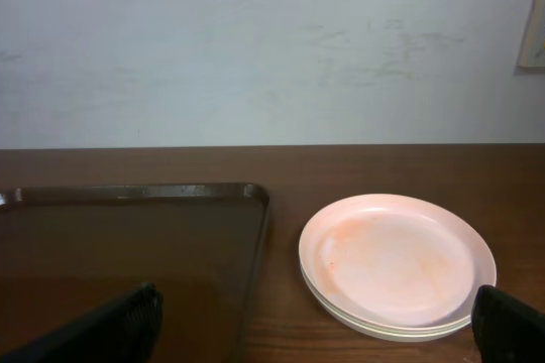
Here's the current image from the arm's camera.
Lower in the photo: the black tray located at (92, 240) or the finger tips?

the finger tips

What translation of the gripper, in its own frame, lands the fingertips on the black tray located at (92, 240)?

left: 0.280 m, down: 0.165 m, forward: 0.263 m

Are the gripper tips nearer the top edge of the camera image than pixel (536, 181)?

no

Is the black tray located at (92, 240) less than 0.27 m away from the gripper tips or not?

no

